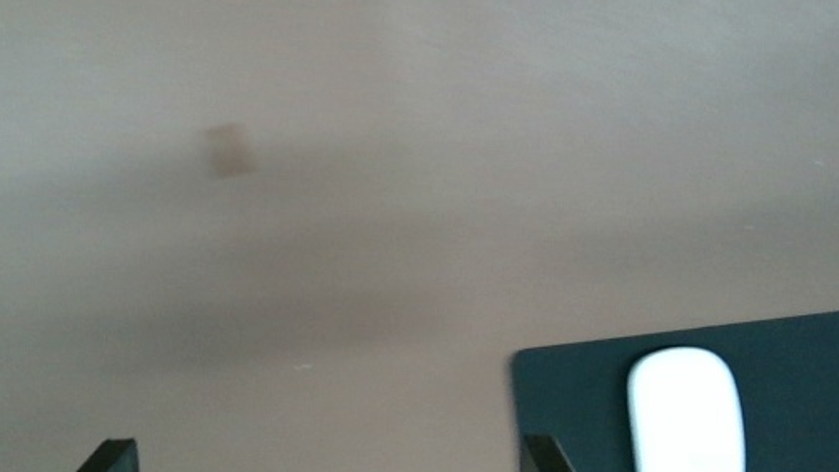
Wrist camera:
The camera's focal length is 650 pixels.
Camera view: the white mouse left or right of the gripper?
=> right
With 50 cm more along my pointing direction, would I still be short of the white mouse? (Y/N)
=> N
